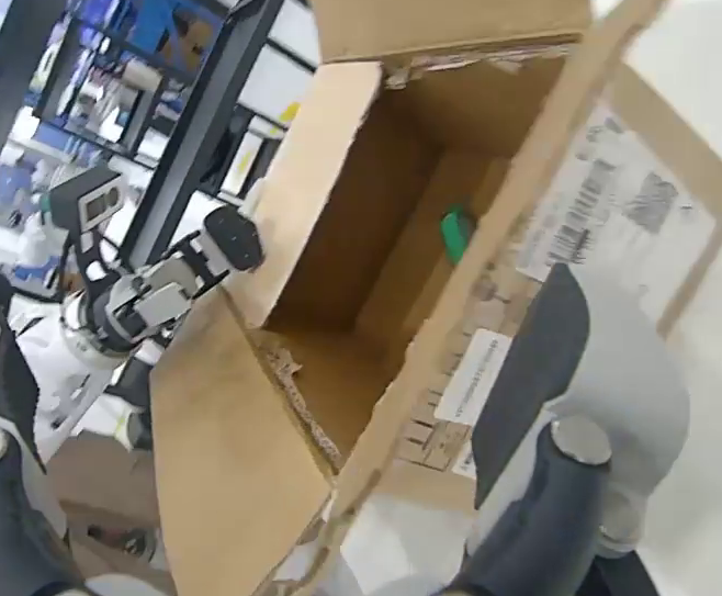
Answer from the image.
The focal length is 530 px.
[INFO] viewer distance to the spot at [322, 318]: 22 inches
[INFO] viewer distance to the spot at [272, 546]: 10 inches
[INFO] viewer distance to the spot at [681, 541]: 12 inches
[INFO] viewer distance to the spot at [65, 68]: 59 inches
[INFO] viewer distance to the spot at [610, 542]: 3 inches
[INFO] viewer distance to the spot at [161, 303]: 16 inches
